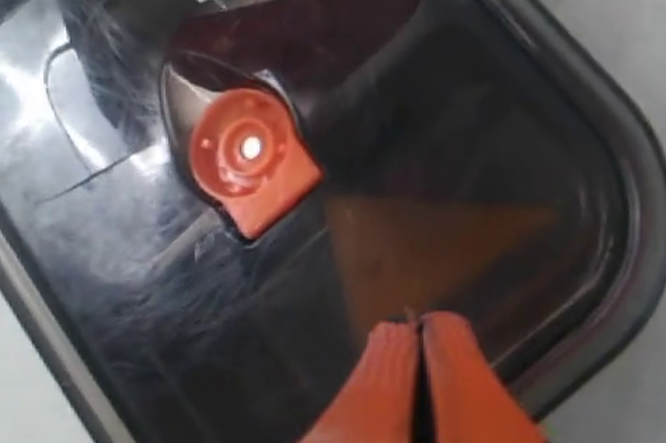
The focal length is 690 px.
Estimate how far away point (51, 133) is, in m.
0.189
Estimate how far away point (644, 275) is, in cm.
14.9
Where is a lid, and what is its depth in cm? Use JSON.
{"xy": [282, 121], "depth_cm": 17.8}
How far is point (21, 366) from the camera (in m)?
0.278
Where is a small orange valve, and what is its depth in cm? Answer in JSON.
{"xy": [251, 161], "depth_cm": 17.7}
